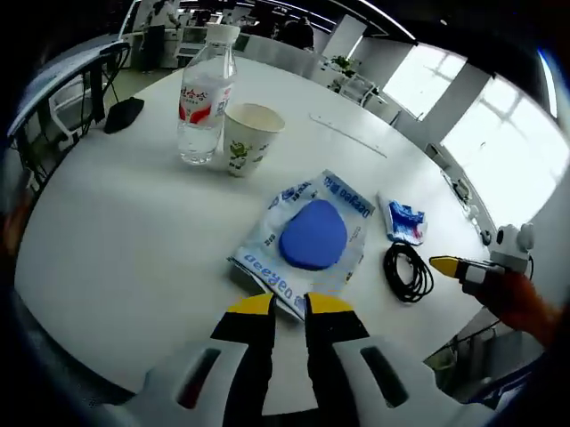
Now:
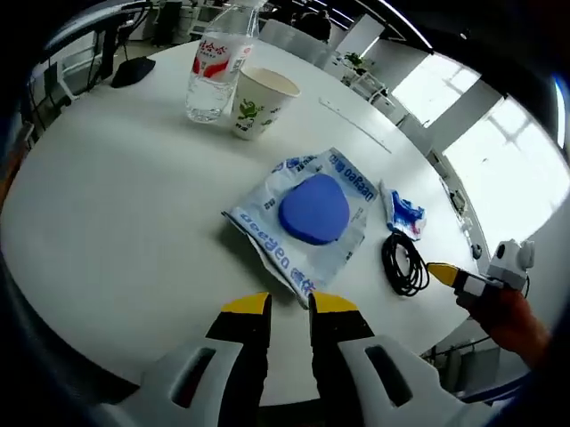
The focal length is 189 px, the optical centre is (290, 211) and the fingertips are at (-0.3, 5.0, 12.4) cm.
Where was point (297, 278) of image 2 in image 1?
[300, 305]
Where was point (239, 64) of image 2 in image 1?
[222, 106]
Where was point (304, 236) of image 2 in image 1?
[304, 265]
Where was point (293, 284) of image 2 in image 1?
[297, 310]
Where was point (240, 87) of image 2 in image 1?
[227, 128]
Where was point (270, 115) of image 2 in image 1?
[260, 152]
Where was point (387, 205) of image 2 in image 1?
[386, 217]
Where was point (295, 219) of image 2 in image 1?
[295, 250]
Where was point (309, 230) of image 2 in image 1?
[309, 259]
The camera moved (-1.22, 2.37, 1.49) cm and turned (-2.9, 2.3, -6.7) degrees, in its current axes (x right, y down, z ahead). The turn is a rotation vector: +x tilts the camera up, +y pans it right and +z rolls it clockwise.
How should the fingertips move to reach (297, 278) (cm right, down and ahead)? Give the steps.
Same point in image 1: (300, 305)
Lens distortion: small
With the camera's turn undone = (300, 305) rotated by (2.9, -2.3, 6.7) degrees = (282, 293)
Shift in x = 282 - 297 = -15 px
Pixels from centre = 282 - 290 = -8 px
Depth = (focal length · move right - pixels from centre · move ahead) / shift = (189 · (-1.22) - (-8) · 1.49) / (-15) = (-230.58 - (-11.92)) / (-15) = -218.66 / (-15) = 14.6 cm
Right of the camera ≈ 0.6 cm
Down from the camera ≈ 5.4 cm
From the fingertips = (right, down, depth) - fingertips = (0.6, 5.4, 14.6) - (-0.3, 5.0, 12.4) = (0.9, 0.4, 2.2) cm
Would the fingertips close on that exact spot? no
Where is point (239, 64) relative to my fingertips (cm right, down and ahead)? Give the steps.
Same point in image 1: (222, 106)
Lens distortion: too large to triangulate
Depth ≈ 14.6 cm
Right of the camera ≈ -5.3 cm
Down from the camera ≈ -15.3 cm
From the fingertips = (right, down, depth) - fingertips = (-5.3, -15.3, 14.6) - (-0.3, 5.0, 12.4) = (-5.0, -20.3, 2.2) cm
Would the fingertips close on that exact spot? no
